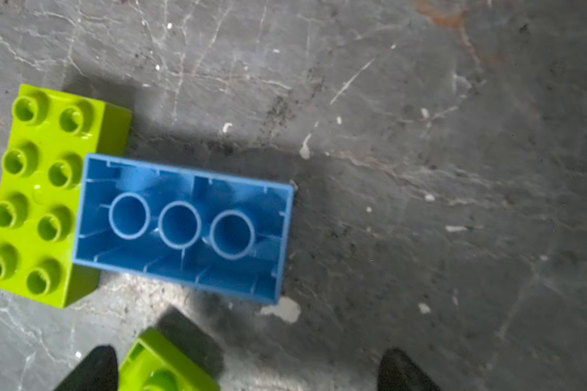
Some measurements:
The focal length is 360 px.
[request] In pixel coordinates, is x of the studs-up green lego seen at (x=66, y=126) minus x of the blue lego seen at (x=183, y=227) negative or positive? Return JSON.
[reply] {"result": "negative"}
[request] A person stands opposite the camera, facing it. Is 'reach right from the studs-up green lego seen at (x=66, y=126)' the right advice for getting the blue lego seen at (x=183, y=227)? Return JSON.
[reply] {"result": "no"}
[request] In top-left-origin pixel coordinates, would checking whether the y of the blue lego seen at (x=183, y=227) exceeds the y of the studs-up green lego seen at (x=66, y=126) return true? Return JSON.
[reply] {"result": "yes"}
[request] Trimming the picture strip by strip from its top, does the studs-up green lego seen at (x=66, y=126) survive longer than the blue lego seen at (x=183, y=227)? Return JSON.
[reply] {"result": "no"}
